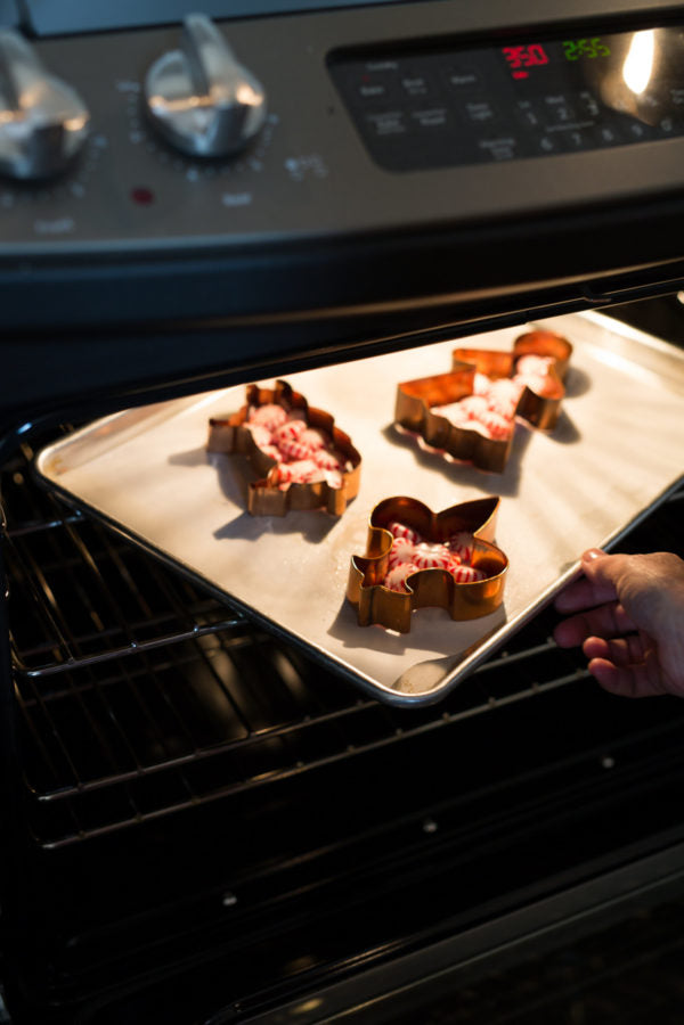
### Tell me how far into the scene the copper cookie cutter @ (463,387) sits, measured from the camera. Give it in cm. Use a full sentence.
The copper cookie cutter @ (463,387) is at a depth of 84.5 centimetres.

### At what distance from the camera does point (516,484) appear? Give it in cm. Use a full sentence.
The distance from the camera to point (516,484) is 80.6 centimetres.

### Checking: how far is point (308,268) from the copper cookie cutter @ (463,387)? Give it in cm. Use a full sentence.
The actual distance between point (308,268) and the copper cookie cutter @ (463,387) is close to 34.1 centimetres.

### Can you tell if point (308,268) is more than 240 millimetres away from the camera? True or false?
True

